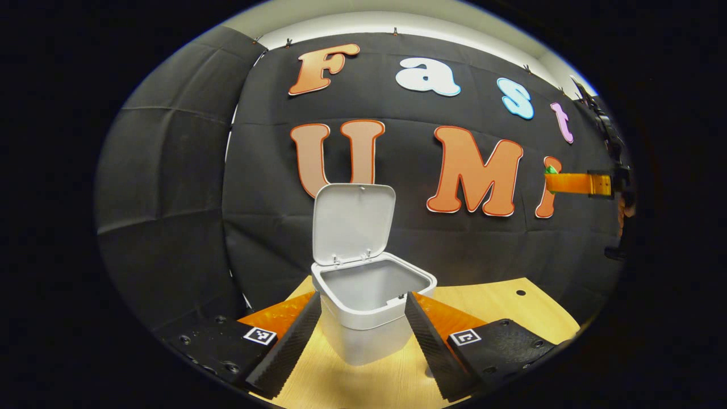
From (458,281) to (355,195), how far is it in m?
0.63

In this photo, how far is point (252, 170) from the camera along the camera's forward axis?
58.9 cm

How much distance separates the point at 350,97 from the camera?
0.53 metres

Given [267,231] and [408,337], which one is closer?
[408,337]

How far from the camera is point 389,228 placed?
0.48 m

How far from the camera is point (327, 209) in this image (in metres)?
0.37

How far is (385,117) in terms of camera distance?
0.53 metres

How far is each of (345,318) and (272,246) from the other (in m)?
0.57

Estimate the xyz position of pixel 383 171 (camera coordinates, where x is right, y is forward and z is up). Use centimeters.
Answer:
(5.8, 56.5, 13.3)

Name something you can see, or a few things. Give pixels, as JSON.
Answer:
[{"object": "bin", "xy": [366, 309]}]

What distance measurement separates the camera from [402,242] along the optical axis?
0.62 meters

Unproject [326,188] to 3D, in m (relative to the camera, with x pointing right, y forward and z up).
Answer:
(-0.076, 0.357, 0.045)

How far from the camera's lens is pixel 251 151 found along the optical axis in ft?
1.88

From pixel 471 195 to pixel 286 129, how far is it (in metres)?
0.71

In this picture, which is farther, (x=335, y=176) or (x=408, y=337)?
(x=335, y=176)

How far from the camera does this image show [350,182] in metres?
0.59

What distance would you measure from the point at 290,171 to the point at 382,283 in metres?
0.54
